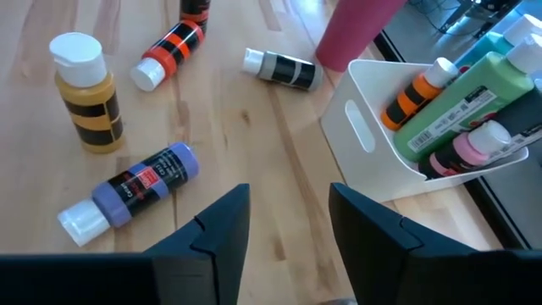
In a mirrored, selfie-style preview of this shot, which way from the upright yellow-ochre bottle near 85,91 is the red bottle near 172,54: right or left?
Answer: Left.
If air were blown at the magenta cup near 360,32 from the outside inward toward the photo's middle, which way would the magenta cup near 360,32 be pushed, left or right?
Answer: Left.
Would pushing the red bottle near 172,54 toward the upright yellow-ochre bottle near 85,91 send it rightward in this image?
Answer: No.
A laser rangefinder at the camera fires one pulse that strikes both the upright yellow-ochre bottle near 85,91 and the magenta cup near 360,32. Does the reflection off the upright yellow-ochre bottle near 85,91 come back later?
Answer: No.
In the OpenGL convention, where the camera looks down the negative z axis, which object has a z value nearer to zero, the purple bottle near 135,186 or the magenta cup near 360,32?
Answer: The purple bottle.
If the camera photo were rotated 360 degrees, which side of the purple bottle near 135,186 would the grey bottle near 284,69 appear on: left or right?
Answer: Right.
